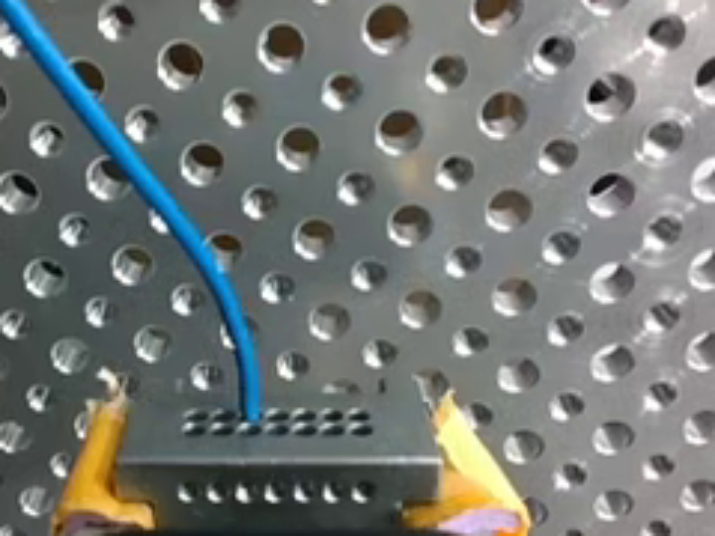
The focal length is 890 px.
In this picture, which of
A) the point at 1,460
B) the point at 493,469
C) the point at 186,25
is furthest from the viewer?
the point at 1,460

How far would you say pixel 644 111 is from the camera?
0.183 meters

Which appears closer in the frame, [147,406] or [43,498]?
[147,406]

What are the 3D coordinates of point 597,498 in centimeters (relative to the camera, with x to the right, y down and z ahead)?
(5.8, 5.6, 22.4)

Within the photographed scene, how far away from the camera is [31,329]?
19.8 cm

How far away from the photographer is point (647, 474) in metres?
0.222

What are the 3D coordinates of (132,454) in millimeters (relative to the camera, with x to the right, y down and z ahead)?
(-30, 25, 118)

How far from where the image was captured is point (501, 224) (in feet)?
0.633

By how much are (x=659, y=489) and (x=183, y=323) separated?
12.1cm

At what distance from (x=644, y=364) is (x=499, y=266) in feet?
0.139

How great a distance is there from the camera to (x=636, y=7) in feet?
0.573

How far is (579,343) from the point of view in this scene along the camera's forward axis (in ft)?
0.672

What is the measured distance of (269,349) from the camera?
20.2cm

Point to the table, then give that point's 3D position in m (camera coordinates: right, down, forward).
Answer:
[671, 224], at (0.065, -0.009, 0.196)

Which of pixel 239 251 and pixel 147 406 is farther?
pixel 239 251

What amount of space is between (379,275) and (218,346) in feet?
0.131

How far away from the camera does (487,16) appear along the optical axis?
0.180m

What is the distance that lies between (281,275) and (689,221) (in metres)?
0.085
